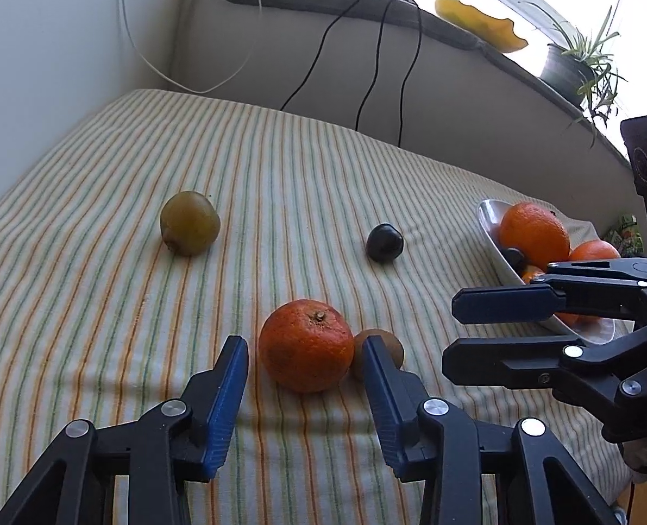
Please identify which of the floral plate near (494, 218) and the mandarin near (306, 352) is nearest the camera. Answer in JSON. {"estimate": "mandarin"}
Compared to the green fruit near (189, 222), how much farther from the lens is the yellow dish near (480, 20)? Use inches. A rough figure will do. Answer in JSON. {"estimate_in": 10}
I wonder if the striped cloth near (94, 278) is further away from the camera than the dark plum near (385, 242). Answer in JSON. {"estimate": false}
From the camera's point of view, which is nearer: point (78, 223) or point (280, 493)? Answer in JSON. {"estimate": "point (280, 493)"}
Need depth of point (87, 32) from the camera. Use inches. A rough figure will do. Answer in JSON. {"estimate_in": 7}
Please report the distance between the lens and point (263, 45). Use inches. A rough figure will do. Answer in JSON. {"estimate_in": 16}
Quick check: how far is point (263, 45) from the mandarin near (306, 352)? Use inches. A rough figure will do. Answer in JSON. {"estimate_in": 18}
